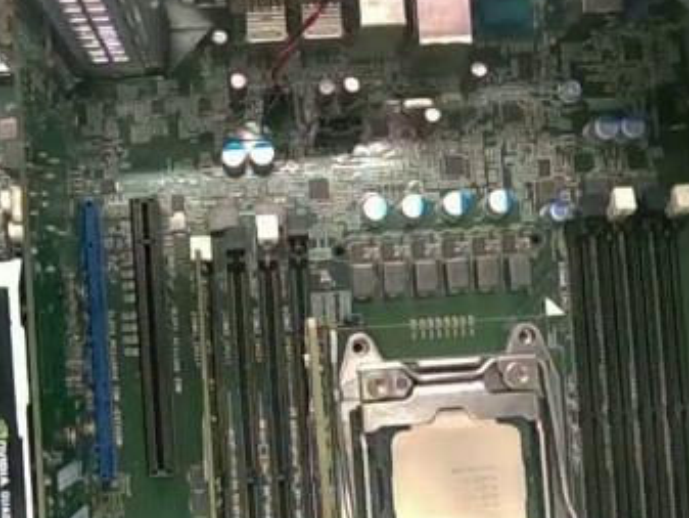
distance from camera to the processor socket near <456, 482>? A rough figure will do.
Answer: About 10in.
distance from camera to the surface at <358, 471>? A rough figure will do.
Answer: About 10in.
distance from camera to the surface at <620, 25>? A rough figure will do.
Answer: About 12in.
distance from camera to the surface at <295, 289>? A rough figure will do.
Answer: About 10in.
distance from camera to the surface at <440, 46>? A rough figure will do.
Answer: About 10in.
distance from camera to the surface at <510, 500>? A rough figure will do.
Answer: About 10in.
